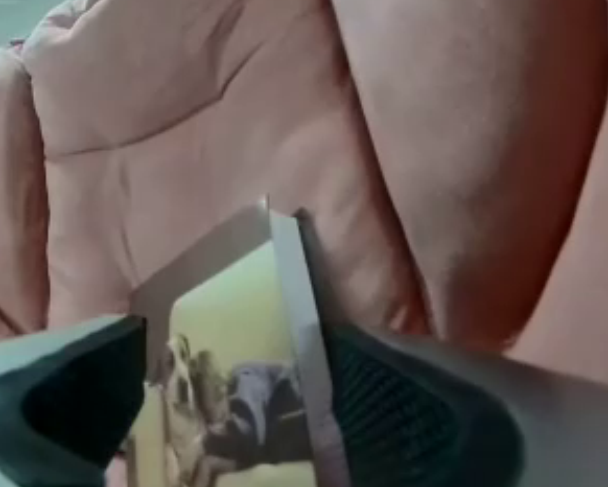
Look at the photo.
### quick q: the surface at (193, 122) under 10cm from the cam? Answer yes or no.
no

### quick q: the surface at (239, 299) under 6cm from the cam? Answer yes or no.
no

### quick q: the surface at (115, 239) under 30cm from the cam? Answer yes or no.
yes

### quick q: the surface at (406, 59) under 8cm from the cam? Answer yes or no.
no

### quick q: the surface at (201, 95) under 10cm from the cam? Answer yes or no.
no

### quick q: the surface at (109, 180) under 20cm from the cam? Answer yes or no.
no

